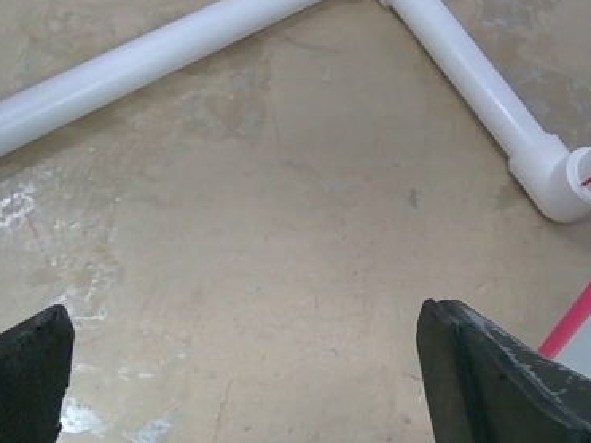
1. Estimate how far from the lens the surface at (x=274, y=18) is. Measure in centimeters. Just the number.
40.0
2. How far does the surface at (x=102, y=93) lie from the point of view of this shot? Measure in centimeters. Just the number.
35.9
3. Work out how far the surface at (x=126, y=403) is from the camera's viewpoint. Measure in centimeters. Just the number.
33.7
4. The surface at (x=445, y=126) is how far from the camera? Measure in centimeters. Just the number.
41.8
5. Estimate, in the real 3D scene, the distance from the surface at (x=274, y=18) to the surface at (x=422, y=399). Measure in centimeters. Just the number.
23.1
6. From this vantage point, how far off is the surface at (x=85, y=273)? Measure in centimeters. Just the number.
35.2
